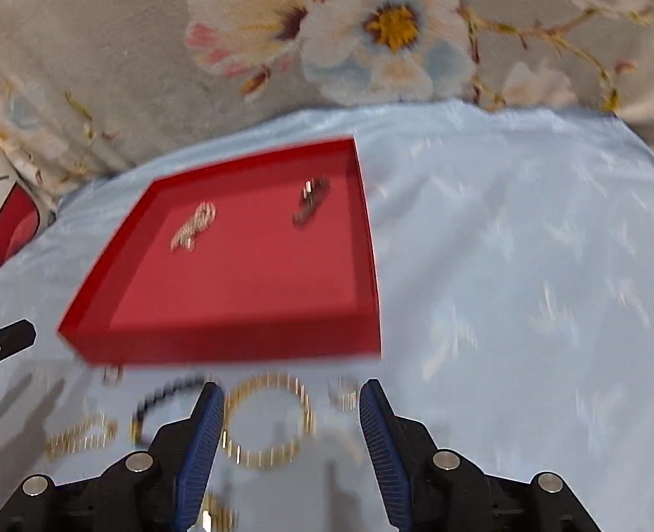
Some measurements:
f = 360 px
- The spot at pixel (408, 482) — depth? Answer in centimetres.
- 6.7 cm from the camera.
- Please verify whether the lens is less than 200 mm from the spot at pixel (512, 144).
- no
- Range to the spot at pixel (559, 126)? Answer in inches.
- I'd estimate 15.8 in.
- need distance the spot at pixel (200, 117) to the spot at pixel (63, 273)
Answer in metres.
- My estimate is 0.297 m.
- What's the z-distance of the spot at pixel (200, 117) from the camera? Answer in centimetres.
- The spot at pixel (200, 117) sits about 49.0 cm away.
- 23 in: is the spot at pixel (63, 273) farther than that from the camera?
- no
